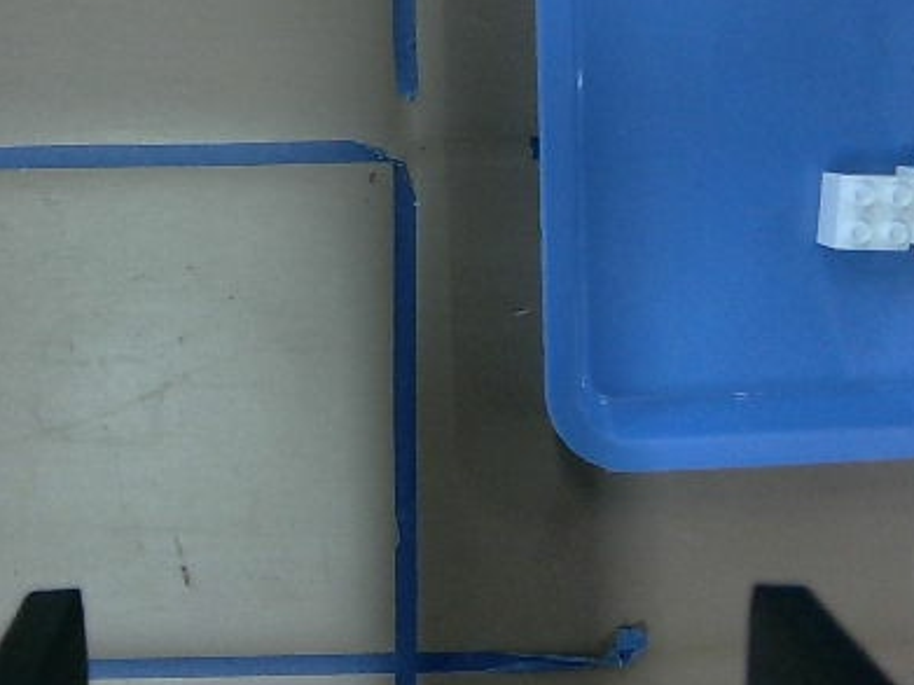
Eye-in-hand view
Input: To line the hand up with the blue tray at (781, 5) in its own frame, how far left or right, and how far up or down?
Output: Move 179 millimeters right and 111 millimeters up.
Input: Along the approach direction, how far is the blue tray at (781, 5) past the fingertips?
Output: Close to 329 millimeters.
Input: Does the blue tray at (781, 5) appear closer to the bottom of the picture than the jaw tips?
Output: No.
